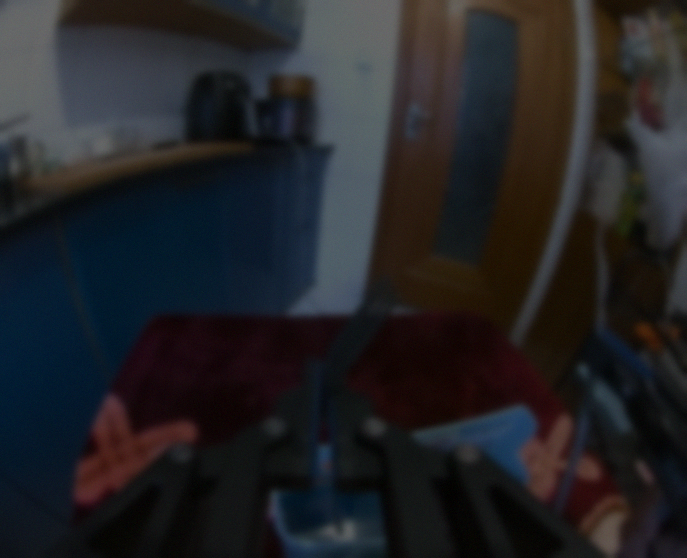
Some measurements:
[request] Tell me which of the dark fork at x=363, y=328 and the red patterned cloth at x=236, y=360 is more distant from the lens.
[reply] The red patterned cloth.
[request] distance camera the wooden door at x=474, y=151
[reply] Around 46.8 in.
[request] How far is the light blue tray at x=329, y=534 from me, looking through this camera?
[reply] Around 7.1 in.
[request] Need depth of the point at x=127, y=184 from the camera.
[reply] Around 17.8 in.
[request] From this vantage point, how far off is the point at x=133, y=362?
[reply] Around 11.7 in.
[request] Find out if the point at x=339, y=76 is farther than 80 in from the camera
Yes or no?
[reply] No.
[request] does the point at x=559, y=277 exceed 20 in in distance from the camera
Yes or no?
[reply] Yes.
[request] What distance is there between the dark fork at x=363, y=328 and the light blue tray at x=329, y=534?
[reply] Around 8.1 in.
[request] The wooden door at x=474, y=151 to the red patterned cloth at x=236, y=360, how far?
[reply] Around 51.6 in.
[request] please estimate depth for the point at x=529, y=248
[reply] Around 49.6 in.
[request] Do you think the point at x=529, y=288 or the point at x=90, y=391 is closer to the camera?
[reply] The point at x=90, y=391.
